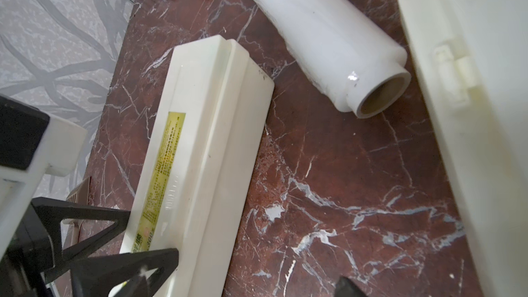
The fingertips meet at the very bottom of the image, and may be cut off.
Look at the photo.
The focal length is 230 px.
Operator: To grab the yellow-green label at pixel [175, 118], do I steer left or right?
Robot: left
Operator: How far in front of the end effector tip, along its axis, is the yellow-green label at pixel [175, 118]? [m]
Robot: about 0.145 m
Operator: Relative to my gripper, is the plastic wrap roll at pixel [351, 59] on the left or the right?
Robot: right
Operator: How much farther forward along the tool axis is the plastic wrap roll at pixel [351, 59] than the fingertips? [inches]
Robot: about 4.3 in
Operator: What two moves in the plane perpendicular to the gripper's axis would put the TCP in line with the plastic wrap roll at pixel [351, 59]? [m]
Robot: right by 0.078 m and up by 0.070 m
